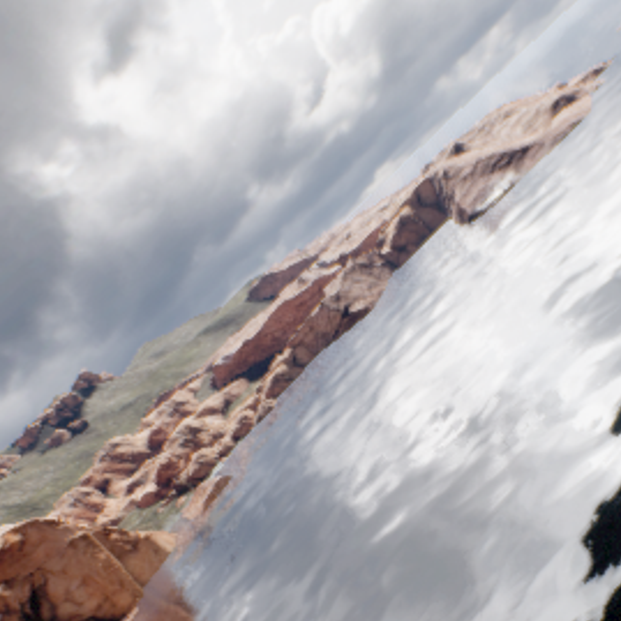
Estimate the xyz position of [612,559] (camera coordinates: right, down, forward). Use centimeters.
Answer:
(1543, 1269, 3452)

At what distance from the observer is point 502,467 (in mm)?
52408

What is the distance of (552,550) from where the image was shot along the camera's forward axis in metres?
39.0

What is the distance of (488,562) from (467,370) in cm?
3503

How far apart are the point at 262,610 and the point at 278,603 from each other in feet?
8.50

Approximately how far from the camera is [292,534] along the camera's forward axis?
7687 centimetres

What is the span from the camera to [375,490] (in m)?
68.6

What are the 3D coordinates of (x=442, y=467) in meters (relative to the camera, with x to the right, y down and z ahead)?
(11.22, 13.56, 60.94)

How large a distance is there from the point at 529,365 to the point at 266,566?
112 ft

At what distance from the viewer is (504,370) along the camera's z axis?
2692 inches

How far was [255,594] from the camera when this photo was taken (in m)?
70.5

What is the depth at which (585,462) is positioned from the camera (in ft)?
145

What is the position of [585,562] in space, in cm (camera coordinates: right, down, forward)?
(1455, 1332, 3601)

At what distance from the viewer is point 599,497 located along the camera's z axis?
39949mm

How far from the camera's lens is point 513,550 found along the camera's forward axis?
4212 centimetres
